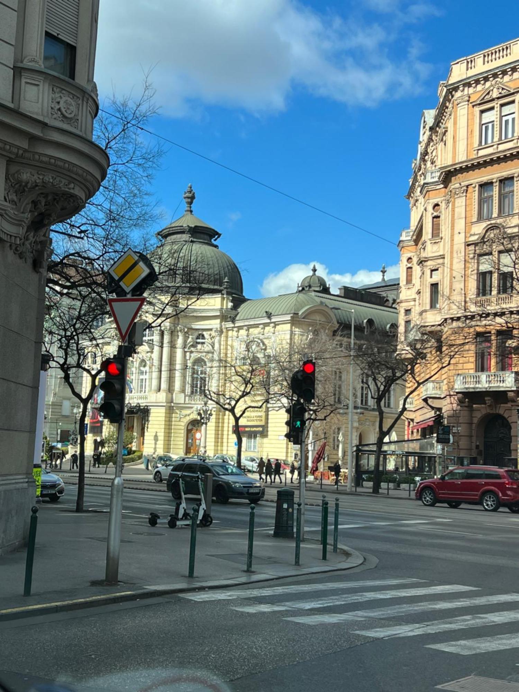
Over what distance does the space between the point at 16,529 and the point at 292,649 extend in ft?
22.9

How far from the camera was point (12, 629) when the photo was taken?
7973 millimetres

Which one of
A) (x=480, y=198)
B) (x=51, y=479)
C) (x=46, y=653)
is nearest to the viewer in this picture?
(x=46, y=653)

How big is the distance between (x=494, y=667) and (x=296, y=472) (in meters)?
58.5

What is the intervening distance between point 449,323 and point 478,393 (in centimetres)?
466

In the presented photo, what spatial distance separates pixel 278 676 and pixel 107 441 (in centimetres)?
7471

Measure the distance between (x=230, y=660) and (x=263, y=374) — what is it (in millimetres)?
51424

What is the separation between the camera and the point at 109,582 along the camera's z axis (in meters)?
10.3

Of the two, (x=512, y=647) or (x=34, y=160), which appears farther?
(x=34, y=160)

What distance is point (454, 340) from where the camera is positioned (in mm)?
42344

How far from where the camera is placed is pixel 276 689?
608 centimetres

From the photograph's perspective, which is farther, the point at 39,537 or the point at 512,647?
the point at 39,537

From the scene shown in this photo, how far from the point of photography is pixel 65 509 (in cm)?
2336

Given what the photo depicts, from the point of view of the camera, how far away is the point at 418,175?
59812 millimetres

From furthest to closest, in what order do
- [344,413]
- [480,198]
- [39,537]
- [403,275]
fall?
[344,413], [403,275], [480,198], [39,537]

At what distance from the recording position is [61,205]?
43.1 feet

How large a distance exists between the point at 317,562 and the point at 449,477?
63.7 feet

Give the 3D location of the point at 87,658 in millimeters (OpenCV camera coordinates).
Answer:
(-1413, 2571, 6859)

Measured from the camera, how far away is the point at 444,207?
4828 centimetres

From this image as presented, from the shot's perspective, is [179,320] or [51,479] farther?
[179,320]

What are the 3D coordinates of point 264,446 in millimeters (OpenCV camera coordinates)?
(416, 8950, 74250)

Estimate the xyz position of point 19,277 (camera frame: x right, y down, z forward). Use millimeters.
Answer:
(-3737, -1063, 12969)

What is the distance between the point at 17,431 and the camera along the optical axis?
43.1 feet
